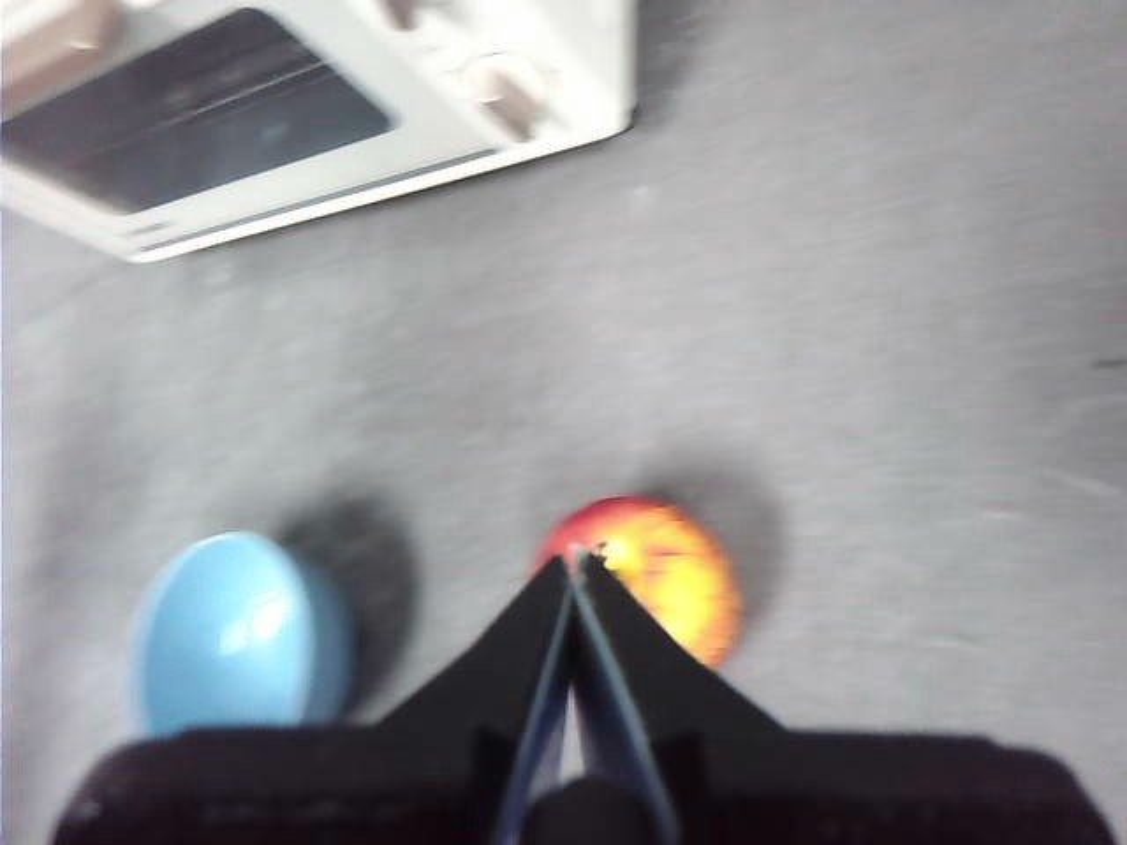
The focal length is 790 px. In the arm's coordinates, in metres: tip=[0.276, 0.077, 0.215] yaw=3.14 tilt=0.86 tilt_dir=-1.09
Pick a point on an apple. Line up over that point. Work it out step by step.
Apple: pixel (655, 571)
Where the gripper would land: (826, 659)
Gap right in the picture ~ -0.042 m
Gap up in the picture ~ 0.026 m
Picture right, in the arm's axes = (cos(yaw), sin(yaw)) = (cos(3.14), sin(3.14)) = (-1.000, 0.002)
Picture up, in the arm's axes = (-sin(yaw), cos(yaw)) = (-0.002, -1.000)
Move = gap right * picture right + gap up * picture up = -0.042 * (-1.000, 0.002) + 0.026 * (-0.002, -1.000) = (0.042, -0.026) m
Goal = tip + move = (0.276, 0.077) + (0.042, -0.026) = (0.318, 0.051) m
Distance to move = sqrt(0.042**2 + (-0.026)**2) = 0.049 m
Lined up before moving (within 0.02 m)? 0.049 >= 0.02, so no
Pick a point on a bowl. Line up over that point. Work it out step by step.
Bowl: pixel (238, 636)
Where the gripper would land: (826, 659)
Gap right in the picture ~ -0.307 m
Gap up in the picture ~ 0.020 m
Picture right, in the arm's axes = (cos(yaw), sin(yaw)) = (cos(3.14), sin(3.14)) = (-1.000, 0.002)
Picture up, in the arm's axes = (-sin(yaw), cos(yaw)) = (-0.002, -1.000)
Move = gap right * picture right + gap up * picture up = -0.307 * (-1.000, 0.002) + 0.020 * (-0.002, -1.000) = (0.307, -0.021) m
Goal = tip + move = (0.276, 0.077) + (0.307, -0.021) = (0.583, 0.056) m
Distance to move = sqrt(0.307**2 + (-0.021)**2) = 0.308 m
Lined up before moving (within 0.02 m)? 0.308 >= 0.02, so no
